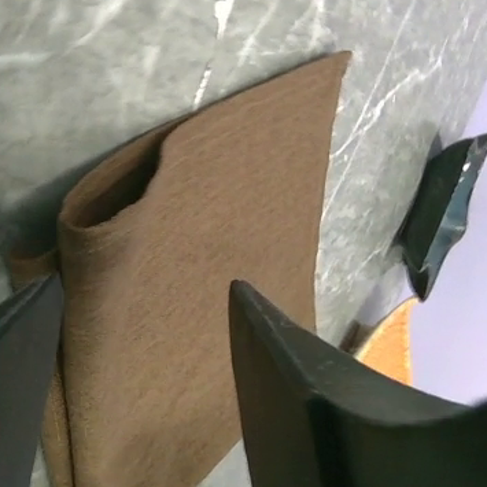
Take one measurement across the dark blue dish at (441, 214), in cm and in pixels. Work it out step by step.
True size ≈ 17.4 cm
Edge pixels: (410, 281), (471, 137)
Size in pixels = sqrt((471 - 410)^2 + (281 - 137)^2) = 156 px
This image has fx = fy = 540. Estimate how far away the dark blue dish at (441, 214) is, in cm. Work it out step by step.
Depth = focal length * true size / size in pixels = 540 * 17.4 / 156 = 60.2 cm
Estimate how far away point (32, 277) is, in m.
0.174
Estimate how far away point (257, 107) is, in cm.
26.1
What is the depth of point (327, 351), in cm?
9.2
